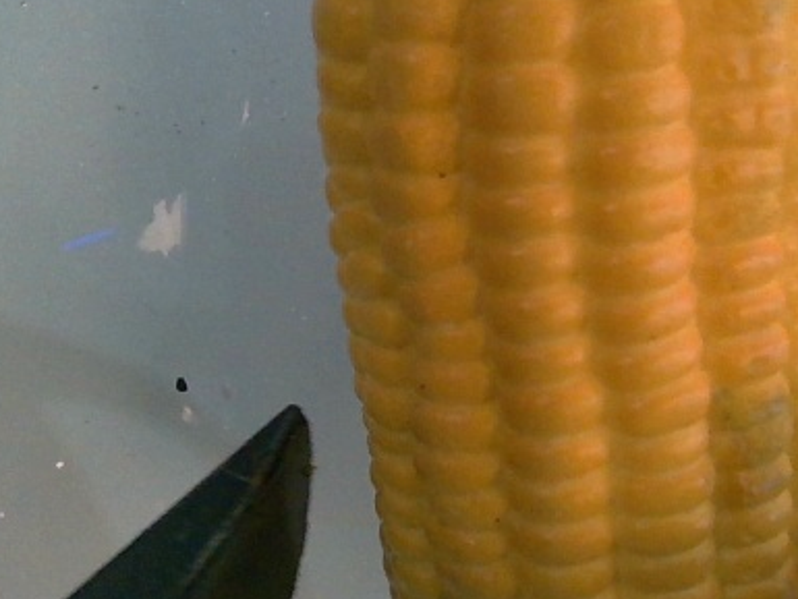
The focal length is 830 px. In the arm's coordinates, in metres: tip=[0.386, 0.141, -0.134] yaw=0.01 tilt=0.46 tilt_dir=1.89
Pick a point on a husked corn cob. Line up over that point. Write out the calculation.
Husked corn cob: pixel (589, 268)
Where the gripper would land: (580, 441)
Error right in the picture ≈ 0.002 m
Error up in the picture ≈ 0.025 m
Picture right, in the arm's axes = (cos(yaw), sin(yaw)) = (cos(0.01), sin(0.01)) = (1.000, 0.010)
Picture up, in the arm's axes = (-sin(yaw), cos(yaw)) = (-0.010, 1.000)
Move = error right × picture right + error up × picture up = 0.002 × (1.000, 0.010) + 0.025 × (-0.010, 1.000) = (0.002, 0.025) m
Target = tip + move = (0.386, 0.141) + (0.002, 0.025) = (0.388, 0.166) m
Distance to move = √(0.002² + 0.025²) = 0.025 m
Lined up before the move (within 0.02 m)? 0.025 ≥ 0.02, so no
